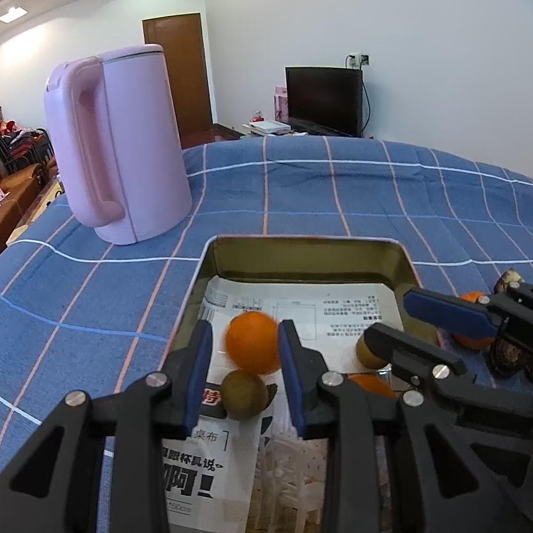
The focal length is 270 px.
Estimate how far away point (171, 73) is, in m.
3.200
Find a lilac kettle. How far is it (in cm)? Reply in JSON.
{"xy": [112, 127], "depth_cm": 21.2}
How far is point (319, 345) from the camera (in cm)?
17.2
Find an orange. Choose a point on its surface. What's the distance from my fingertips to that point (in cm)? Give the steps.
Where the fingertips would meet: at (243, 330), depth: about 13.1 cm
Orange: at (250, 337), depth: about 11.5 cm
Forward = object depth - fingertip depth = 11.5 - 13.1 = -1.6 cm
Right of the fingertips: about 0.3 cm
Down from the fingertips: about -0.1 cm
Total distance = sqrt(forward^2 + right^2 + down^2) = sqrt((-1.6)^2 + 0.3^2 + (-0.1)^2) = 1.6 cm
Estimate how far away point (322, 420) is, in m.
0.065
